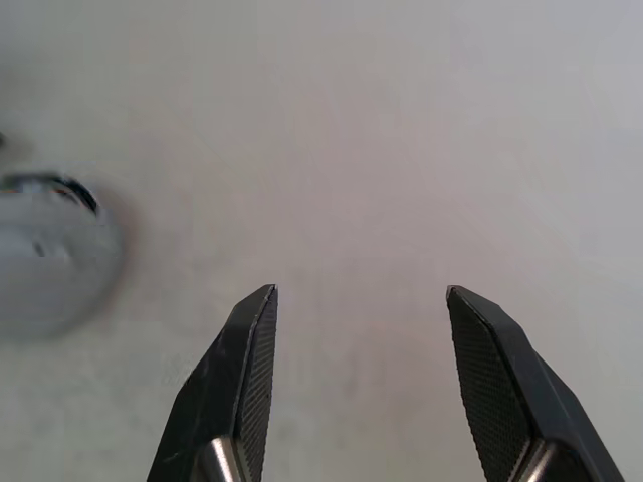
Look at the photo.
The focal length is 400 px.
The surface at (484, 315) to the surface at (541, 421), how far? Answer in a sentence.
A string stretched from the surface at (484, 315) to the surface at (541, 421) would measure 2.5 cm.
How far is it from the surface at (256, 295) over to the surface at (452, 324)? Answer in a sentence.
distance from the surface at (256, 295) to the surface at (452, 324) is roughly 5.1 cm
Tell me the distance between the surface at (184, 431) and the surface at (490, 424). Answer in a sentence.
The distance separating the surface at (184, 431) and the surface at (490, 424) is roughly 5.5 cm.
I'd like the distance from the camera to the surface at (541, 421). Answer in a sentence.
The surface at (541, 421) appears at a camera distance of 6.1 cm.
In this picture, how far from the camera is the surface at (256, 295)? Answer in a sentence.
Measured from the camera, the surface at (256, 295) is 9.5 cm away.
So which is further, the surface at (450, 312) or the surface at (184, 431)? Answer in a sentence.
Ranking the surface at (450, 312) and the surface at (184, 431) by depth, the farther comes out as the surface at (450, 312).
In terms of distance to the camera, which is greater: the surface at (490, 424) or the surface at (452, 324)? Answer in a sentence.
Of the surface at (490, 424) and the surface at (452, 324), the more distant from the viewpoint is the surface at (452, 324).
